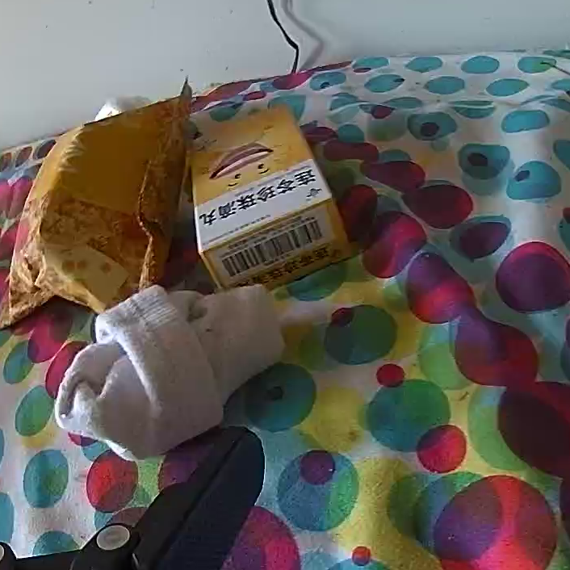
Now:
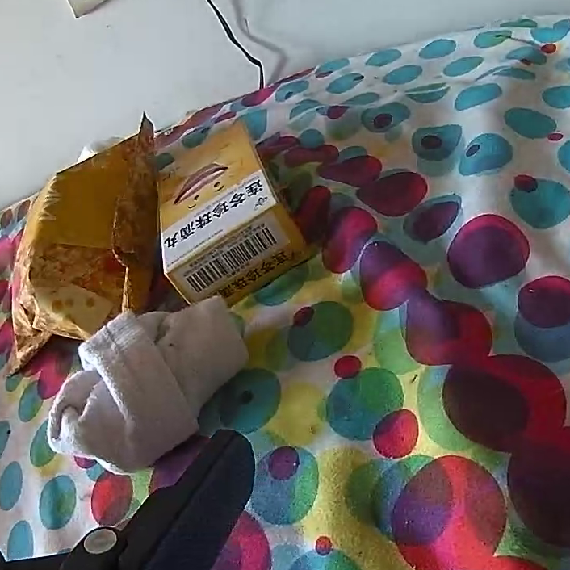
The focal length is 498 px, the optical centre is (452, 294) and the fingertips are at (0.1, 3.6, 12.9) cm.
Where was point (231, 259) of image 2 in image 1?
[272, 247]
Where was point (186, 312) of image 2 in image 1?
[223, 296]
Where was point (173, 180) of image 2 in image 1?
[209, 153]
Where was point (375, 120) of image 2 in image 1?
[421, 127]
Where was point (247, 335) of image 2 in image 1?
[281, 328]
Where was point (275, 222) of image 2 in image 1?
[325, 216]
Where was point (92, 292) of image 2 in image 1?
[108, 257]
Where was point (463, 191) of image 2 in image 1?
[513, 215]
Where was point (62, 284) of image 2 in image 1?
[76, 244]
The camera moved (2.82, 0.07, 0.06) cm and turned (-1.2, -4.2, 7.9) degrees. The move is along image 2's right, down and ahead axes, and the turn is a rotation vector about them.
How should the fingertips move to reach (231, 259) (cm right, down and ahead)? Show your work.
Same point in image 1: (272, 247)
Lens distortion: too large to triangulate
Depth ≈ 16.7 cm
Right of the camera ≈ -8.0 cm
Down from the camera ≈ -1.3 cm
Offset = (right, down, depth) - fingertips = (-8.0, -1.3, 16.7) - (0.1, 3.6, 12.9) = (-8.1, -4.9, 3.8) cm
Between the fingers? no
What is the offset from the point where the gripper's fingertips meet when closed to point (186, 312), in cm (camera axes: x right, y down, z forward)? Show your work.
Same point in image 1: (223, 296)
Lens distortion: too large to triangulate
Depth ≈ 14.4 cm
Right of the camera ≈ -8.6 cm
Down from the camera ≈ 0.6 cm
Offset = (right, down, depth) - fingertips = (-8.6, 0.6, 14.4) - (0.1, 3.6, 12.9) = (-8.7, -3.0, 1.5) cm
Between the fingers? no
